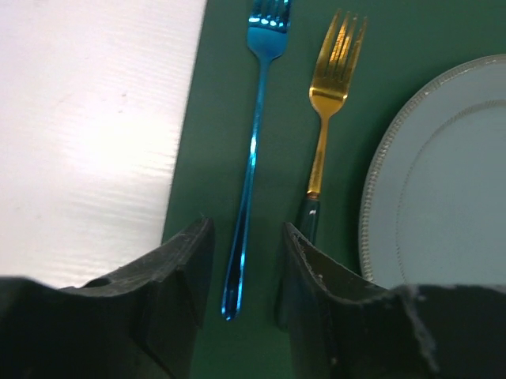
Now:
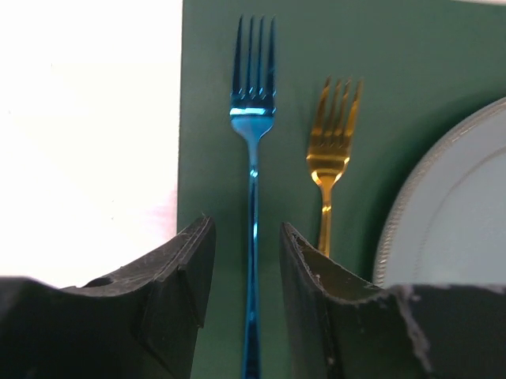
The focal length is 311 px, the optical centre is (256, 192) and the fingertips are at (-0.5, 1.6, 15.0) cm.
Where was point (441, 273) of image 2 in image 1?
[423, 211]
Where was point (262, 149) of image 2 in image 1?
[271, 75]
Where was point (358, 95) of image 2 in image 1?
[362, 34]
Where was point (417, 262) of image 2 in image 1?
[401, 196]
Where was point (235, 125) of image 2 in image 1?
[250, 44]
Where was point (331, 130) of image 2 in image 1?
[335, 64]
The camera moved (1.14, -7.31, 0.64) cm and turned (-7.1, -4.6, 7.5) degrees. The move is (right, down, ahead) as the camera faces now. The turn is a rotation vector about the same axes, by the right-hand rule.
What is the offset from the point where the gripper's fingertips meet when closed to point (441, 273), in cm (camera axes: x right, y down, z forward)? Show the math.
In image 1: (423, 211)
Lens distortion: small
Without the rotation = (423, 211) rotated by (7.1, 4.6, -7.5) degrees = (456, 148)
Shift in y = 148 - 273 = -125 px
Pixels from centre = 148 - 192 = -44 px
Depth = (focal length * move down - pixels from centre * move ahead) / shift = (311 * (-7.31) - (-44) * 0.64) / (-125) = (-2273.41 - (-28.16)) / (-125) = -2245.25 / (-125) = 18.0 cm
Right of the camera ~ 10.9 cm
Down from the camera ~ 4.7 cm
From the fingertips = (right, down, depth) - fingertips = (10.9, 4.7, 18.0) - (-0.5, 1.6, 15.0) = (11.4, 3.1, 3.0) cm
Between the fingers? no
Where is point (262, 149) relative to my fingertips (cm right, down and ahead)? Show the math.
In image 1: (271, 75)
Lens distortion: small
Without the rotation = (271, 75) rotated by (7.1, 4.6, -7.5) degrees = (279, 25)
Shift in y = 25 - 149 = -124 px
Pixels from centre = 25 - 192 = -167 px
Depth = (focal length * move down - pixels from centre * move ahead) / shift = (311 * (-7.31) - (-167) * 0.64) / (-124) = (-2273.41 - (-106.88)) / (-124) = -2166.53 / (-124) = 17.5 cm
Right of the camera = (x - centre x) * depth / focal length = (262 - 256) * 17.5 / 311 = 0.3 cm
Down from the camera = (y - centre y) * depth / focal length = (149 - 192) * 17.5 / 311 = -2.4 cm
From the fingertips = (right, down, depth) - fingertips = (0.3, -2.4, 17.5) - (-0.5, 1.6, 15.0) = (0.8, -4.0, 2.5) cm
Between the fingers? no
